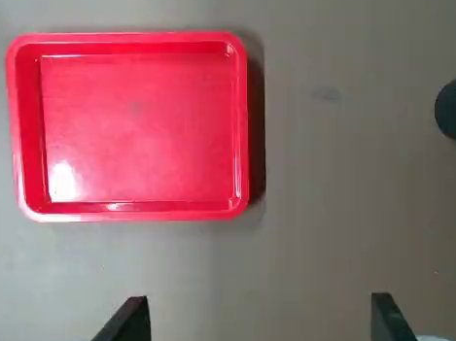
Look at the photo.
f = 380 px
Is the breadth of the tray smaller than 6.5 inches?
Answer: No.
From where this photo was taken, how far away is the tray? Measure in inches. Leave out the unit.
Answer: 22
